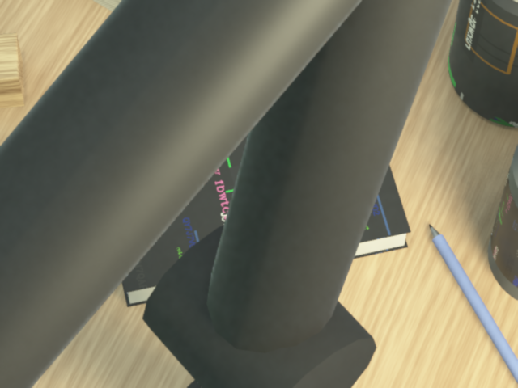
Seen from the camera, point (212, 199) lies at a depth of 103.3 centimetres.
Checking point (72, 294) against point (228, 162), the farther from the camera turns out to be point (228, 162).
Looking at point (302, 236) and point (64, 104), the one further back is point (302, 236).
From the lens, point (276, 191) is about 69.1 centimetres away.
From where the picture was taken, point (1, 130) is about 107.8 centimetres away.
